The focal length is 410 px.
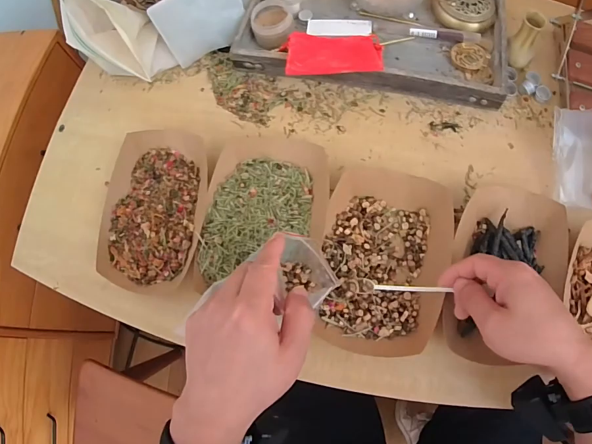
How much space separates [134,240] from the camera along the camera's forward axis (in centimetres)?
40.4

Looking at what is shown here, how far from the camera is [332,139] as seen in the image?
42.5 centimetres

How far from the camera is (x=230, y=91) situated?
45.1 cm

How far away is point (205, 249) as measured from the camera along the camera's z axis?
0.388m

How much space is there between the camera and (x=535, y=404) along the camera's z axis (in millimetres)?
272

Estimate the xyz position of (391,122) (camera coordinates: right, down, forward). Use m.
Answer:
(0.102, -0.107, 0.421)

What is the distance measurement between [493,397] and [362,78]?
0.365 metres

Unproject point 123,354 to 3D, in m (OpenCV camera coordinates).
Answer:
(-0.543, 0.417, 1.135)

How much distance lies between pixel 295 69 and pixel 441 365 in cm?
32.6

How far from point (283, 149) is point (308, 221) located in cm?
8.2

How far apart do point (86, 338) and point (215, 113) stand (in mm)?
841

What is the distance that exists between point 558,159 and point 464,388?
25.6 cm

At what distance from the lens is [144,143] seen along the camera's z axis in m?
0.432

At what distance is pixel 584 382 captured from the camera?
222 millimetres

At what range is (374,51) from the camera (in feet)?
1.295

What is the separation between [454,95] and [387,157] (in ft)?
0.333

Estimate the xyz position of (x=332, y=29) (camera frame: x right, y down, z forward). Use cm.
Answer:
(3.6, -21.7, 42.2)

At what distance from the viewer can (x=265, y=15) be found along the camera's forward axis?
0.441 m
